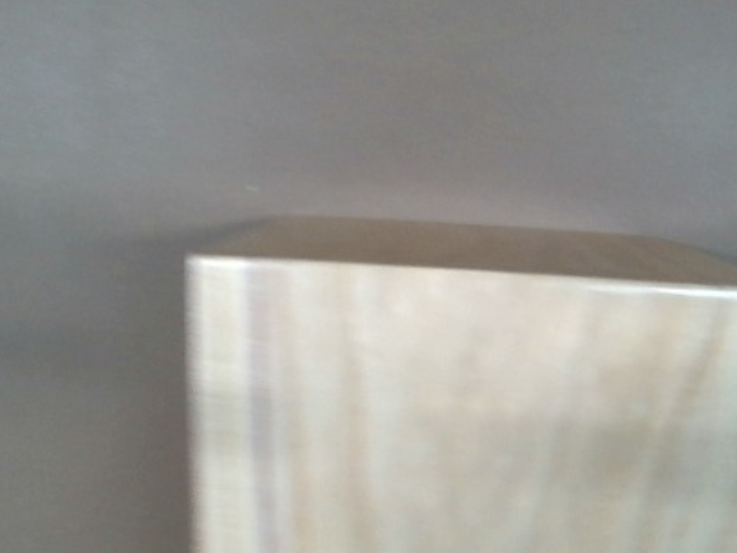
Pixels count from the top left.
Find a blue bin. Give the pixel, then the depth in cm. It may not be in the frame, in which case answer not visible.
not visible
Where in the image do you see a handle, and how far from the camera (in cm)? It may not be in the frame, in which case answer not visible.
not visible
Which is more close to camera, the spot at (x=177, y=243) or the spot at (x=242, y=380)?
the spot at (x=242, y=380)
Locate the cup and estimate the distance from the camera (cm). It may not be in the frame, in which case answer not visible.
not visible
